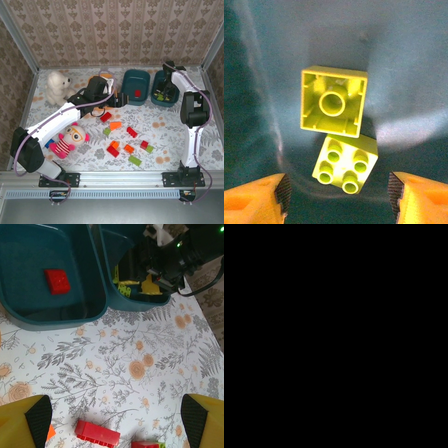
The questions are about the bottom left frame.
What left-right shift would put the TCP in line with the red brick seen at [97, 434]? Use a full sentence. Seen from the wrist camera, the red brick seen at [97, 434] is offset from the fingertips by 26 millimetres left.
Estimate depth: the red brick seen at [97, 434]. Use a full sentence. The red brick seen at [97, 434] sits 267 millimetres from the camera.
